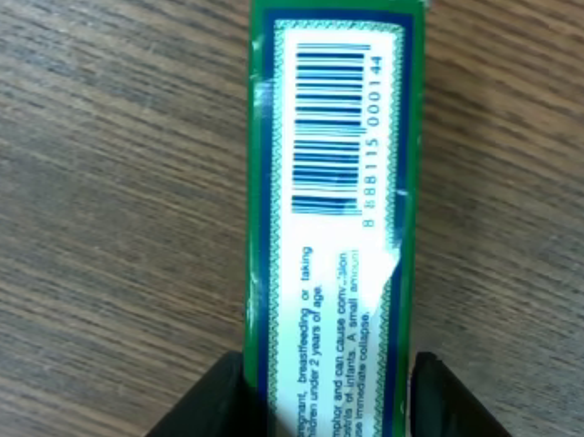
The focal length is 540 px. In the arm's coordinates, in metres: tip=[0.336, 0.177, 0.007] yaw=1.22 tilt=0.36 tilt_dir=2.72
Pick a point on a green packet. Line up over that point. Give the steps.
Green packet: pixel (337, 19)
Going straight down, the gripper lands at: (329, 377)
Gap right in the image ≈ 0.002 m
Gap up in the image ≈ 0.057 m
Image right, in the arm's axes = (cos(yaw), sin(yaw)) = (cos(1.22), sin(1.22)) = (0.344, 0.939)
Image up, in the arm's axes = (-sin(yaw), cos(yaw)) = (-0.939, 0.344)
Move = gap right · image right + gap up · image up = 0.002 · (0.344, 0.939) + 0.057 · (-0.939, 0.344) = (-0.053, 0.021) m
Target = tip + move = (0.336, 0.177) + (-0.053, 0.021) = (0.283, 0.198) m
Length of the move = √((-0.053)² + 0.021²) = 0.057 m
Already lined up (within 0.02 m)? 0.057 ≥ 0.02, so no
